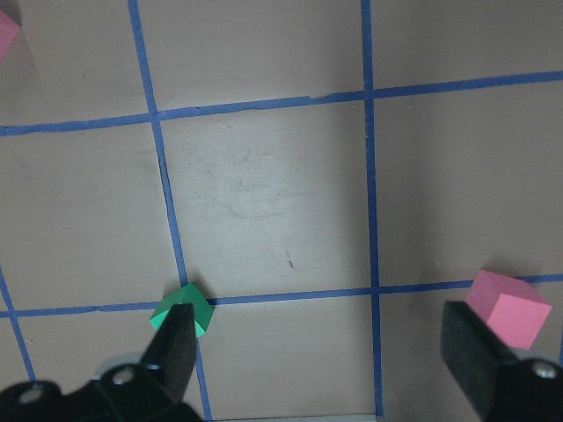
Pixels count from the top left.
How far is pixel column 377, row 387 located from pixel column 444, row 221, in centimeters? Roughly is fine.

Roughly 25 centimeters.

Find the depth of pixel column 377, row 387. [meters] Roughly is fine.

Approximately 0.56 meters.

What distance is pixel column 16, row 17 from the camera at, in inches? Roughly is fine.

Somewhere near 17 inches.

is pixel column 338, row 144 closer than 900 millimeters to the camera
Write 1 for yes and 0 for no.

1

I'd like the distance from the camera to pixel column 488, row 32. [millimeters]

422 millimeters, roughly.

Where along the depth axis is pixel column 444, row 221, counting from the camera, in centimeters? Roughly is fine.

The camera is 48 centimeters from pixel column 444, row 221.

